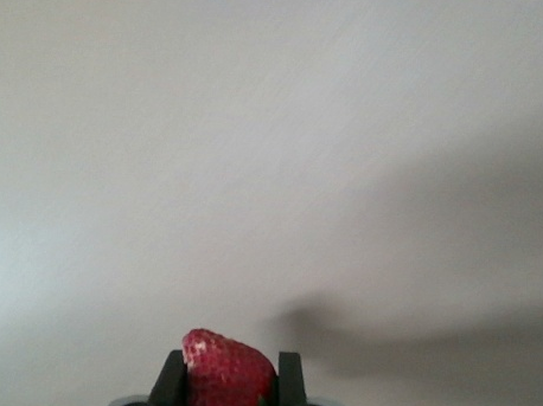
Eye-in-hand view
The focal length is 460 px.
<question>Estimate depth: pixel (x=109, y=262).
Options: 35.3cm | 15.4cm | 23.3cm | 10.1cm</question>
<answer>23.3cm</answer>
<question>Pick the nearer of pixel (x=174, y=340) and pixel (x=273, y=217).
Options: pixel (x=273, y=217) | pixel (x=174, y=340)</question>
<answer>pixel (x=273, y=217)</answer>
<question>Find the depth of pixel (x=244, y=319).
Options: 20.6cm | 14.4cm</question>
<answer>20.6cm</answer>
<question>Which one is less deep in the scene, pixel (x=113, y=20) or pixel (x=356, y=150)?
Options: pixel (x=113, y=20) | pixel (x=356, y=150)</question>
<answer>pixel (x=356, y=150)</answer>
<question>Pixel (x=260, y=13) — depth?
Options: 18.3cm | 12.5cm</question>
<answer>18.3cm</answer>
